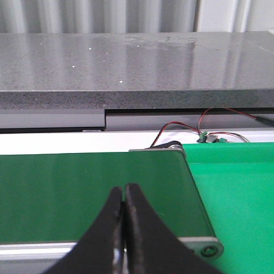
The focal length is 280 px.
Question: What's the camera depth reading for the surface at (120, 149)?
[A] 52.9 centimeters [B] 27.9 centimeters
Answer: A

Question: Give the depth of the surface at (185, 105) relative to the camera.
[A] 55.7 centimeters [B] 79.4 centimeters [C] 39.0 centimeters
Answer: A

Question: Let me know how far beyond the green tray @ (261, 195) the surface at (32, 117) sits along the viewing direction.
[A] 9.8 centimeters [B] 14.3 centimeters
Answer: B

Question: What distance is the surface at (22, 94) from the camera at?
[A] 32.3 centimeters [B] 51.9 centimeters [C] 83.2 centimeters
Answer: B

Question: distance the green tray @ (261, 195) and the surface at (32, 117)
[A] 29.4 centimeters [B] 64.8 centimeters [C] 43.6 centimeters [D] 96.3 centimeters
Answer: C

